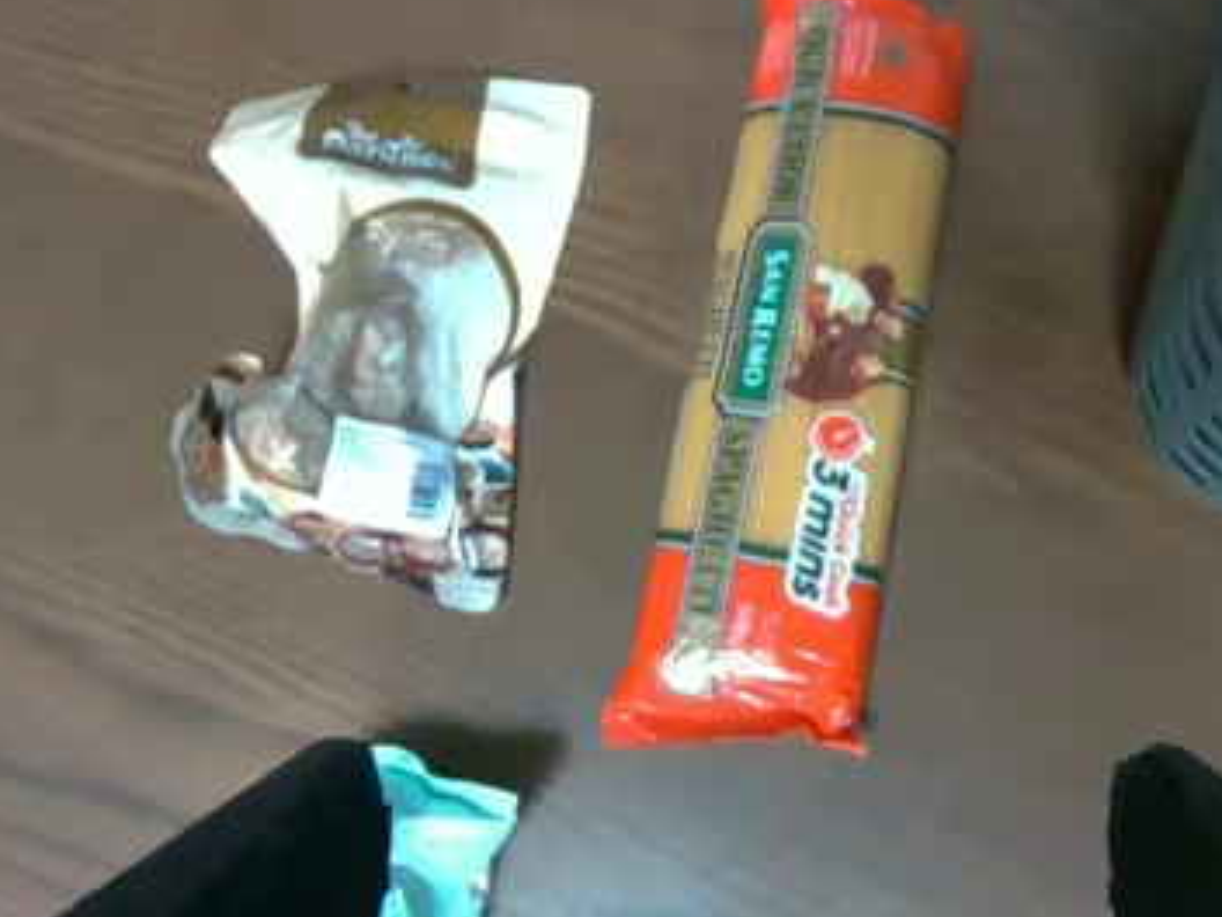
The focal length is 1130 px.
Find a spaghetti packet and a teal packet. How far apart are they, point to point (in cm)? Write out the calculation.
Spaghetti packet: pixel (765, 571), depth ≈ 41.2 cm
Teal packet: pixel (449, 814), depth ≈ 38.8 cm
Gap in the image plane ≈ 13.6 cm
Depth gap = 41.2 - 38.8 = 2.4 cm
Distance = √(gap in the image plane² + depth gap²) = √(13.6² + 2.4²) = 13.8 cm
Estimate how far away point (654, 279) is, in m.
0.477
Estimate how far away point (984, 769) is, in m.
0.422
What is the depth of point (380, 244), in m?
0.452
